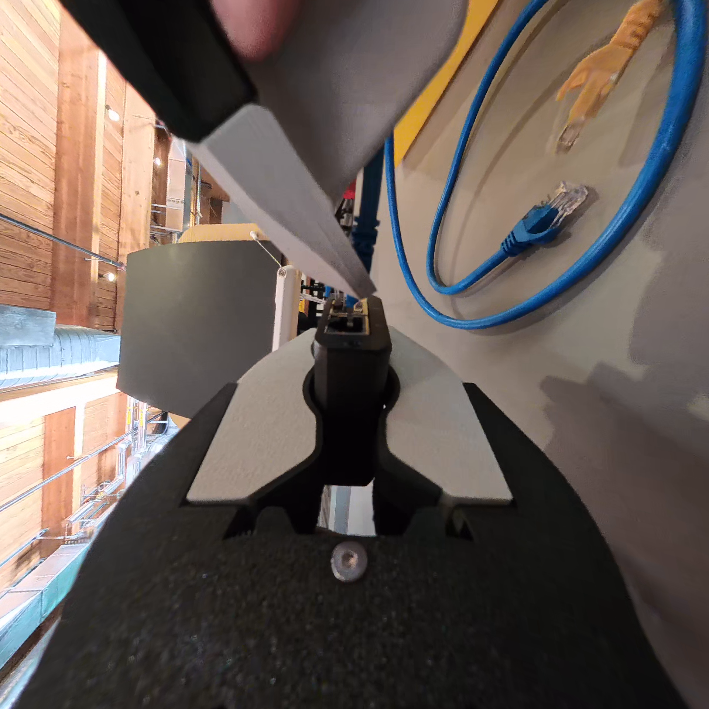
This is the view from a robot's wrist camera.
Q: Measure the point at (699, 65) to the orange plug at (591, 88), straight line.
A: 0.026 meters
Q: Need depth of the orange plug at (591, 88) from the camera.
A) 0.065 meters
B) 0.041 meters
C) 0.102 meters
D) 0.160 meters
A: C) 0.102 meters
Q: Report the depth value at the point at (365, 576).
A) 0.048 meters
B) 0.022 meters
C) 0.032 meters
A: A) 0.048 meters
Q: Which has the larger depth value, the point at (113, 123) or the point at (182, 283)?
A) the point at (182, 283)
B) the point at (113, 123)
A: B) the point at (113, 123)
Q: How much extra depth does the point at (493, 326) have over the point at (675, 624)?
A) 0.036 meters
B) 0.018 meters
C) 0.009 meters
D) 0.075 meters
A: D) 0.075 meters
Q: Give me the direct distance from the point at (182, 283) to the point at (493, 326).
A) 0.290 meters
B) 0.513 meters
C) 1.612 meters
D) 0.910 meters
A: B) 0.513 meters
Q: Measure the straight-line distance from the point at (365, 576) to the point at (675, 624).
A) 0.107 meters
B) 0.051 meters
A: A) 0.107 meters
